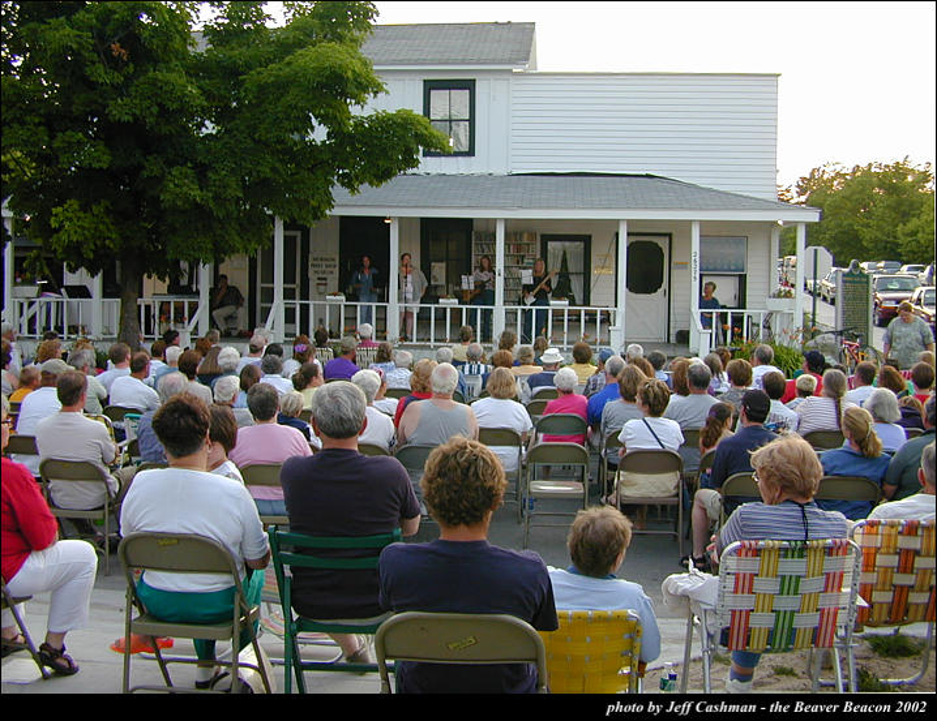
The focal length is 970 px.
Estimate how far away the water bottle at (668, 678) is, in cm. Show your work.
Edges: (669, 664), (667, 692)
True size ≈ 13.3 cm
Apparent size = √((669 - 667)² + (692 - 664)²) = 28 px
Depth = focal length × true size / apparent size = 970 × 13.3 / 28 = 460.8 cm
